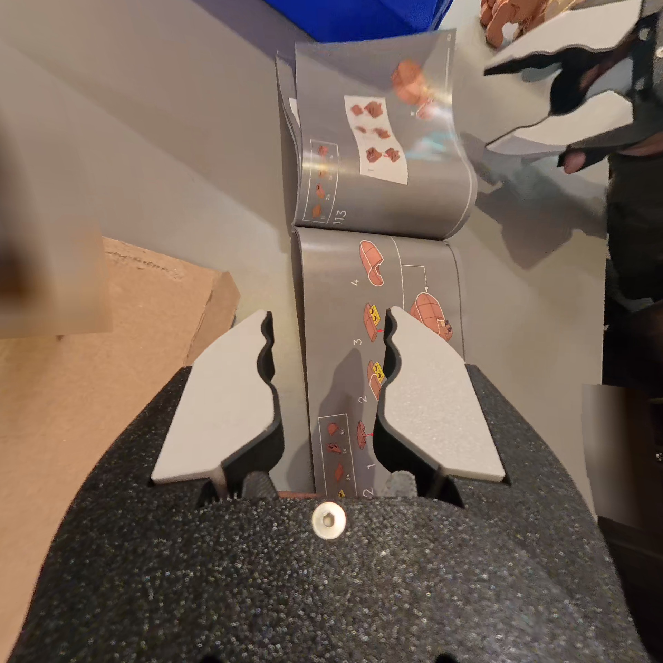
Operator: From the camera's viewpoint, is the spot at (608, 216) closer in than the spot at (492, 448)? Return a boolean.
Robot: false
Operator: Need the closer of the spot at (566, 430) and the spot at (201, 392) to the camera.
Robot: Weighing the spot at (566, 430) against the spot at (201, 392) for camera distance, the nearer is the spot at (201, 392).
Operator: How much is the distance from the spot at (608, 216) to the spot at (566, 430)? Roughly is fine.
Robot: As the crow flies, the spot at (608, 216) to the spot at (566, 430) is 12 in.
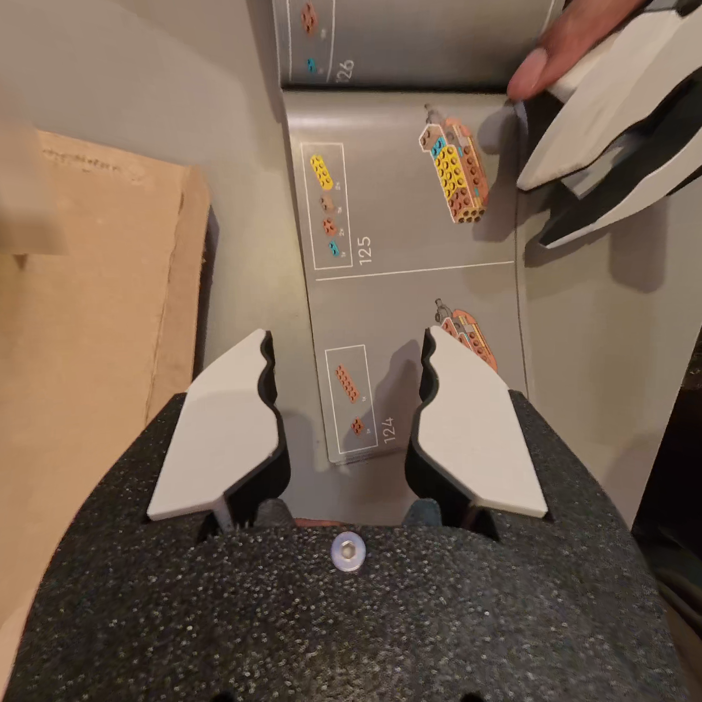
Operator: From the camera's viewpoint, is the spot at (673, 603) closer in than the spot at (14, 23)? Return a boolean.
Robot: false
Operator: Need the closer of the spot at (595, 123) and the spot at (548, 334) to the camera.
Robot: Weighing the spot at (595, 123) against the spot at (548, 334) for camera distance, the nearer is the spot at (595, 123).
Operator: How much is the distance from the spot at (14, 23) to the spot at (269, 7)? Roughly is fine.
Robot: As the crow flies, the spot at (14, 23) to the spot at (269, 7) is 4 in.
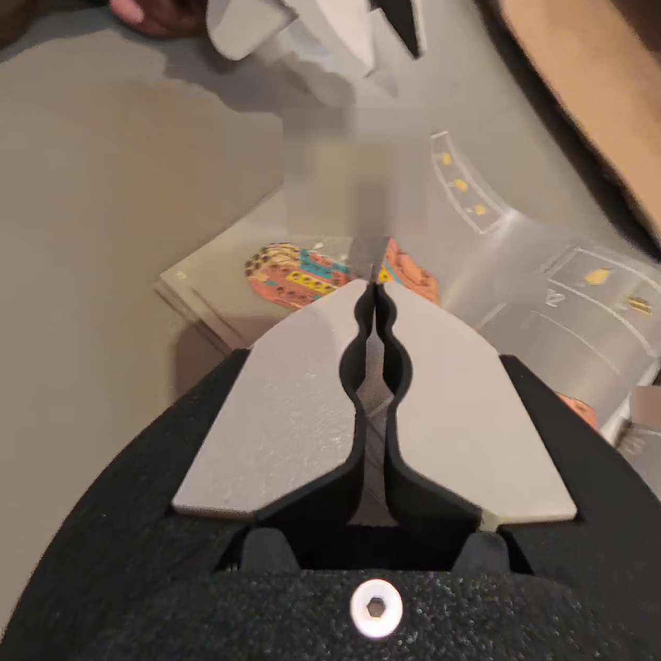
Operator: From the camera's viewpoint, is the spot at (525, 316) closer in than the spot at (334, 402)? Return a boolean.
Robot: false
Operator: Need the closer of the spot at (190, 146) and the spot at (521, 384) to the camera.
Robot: Weighing the spot at (190, 146) against the spot at (521, 384) for camera distance, the nearer is the spot at (521, 384).
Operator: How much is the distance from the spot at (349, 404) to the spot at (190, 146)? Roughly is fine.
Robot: As the crow flies, the spot at (349, 404) to the spot at (190, 146) is 7 in.
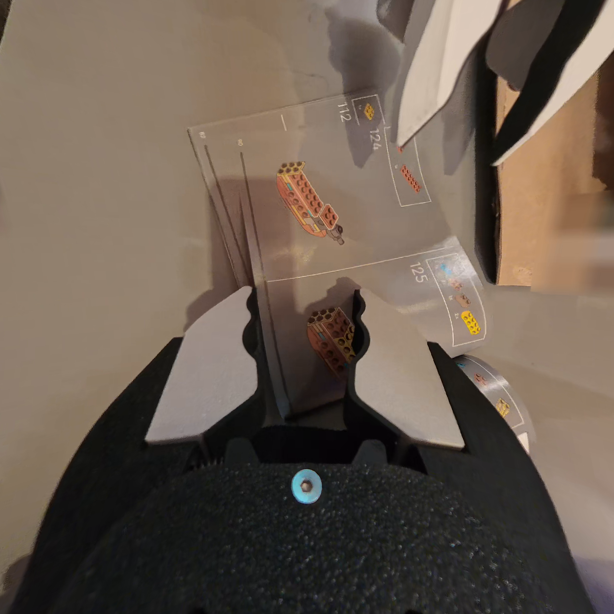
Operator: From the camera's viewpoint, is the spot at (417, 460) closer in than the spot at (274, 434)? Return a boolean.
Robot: true
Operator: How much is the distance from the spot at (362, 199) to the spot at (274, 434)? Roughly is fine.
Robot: As the crow flies, the spot at (362, 199) to the spot at (274, 434) is 6 in.
